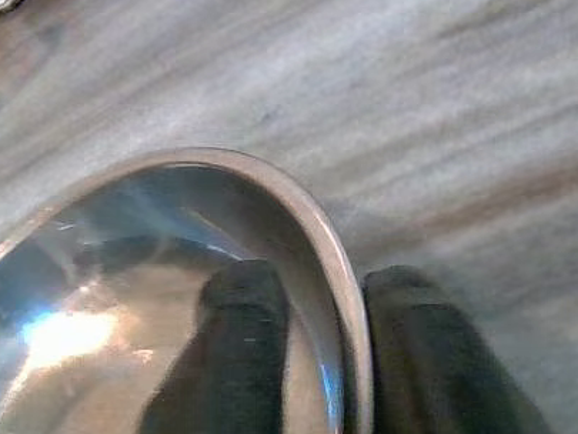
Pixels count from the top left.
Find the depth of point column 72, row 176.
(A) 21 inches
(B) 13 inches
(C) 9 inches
(C)
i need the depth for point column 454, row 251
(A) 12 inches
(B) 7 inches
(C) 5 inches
(C)
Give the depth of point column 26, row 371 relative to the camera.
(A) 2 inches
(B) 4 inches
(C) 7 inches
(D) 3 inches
(C)
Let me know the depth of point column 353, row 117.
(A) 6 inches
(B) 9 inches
(A)
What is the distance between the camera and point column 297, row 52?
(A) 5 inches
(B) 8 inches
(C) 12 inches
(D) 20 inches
(B)
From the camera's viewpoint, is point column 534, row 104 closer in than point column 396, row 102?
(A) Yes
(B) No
(A)
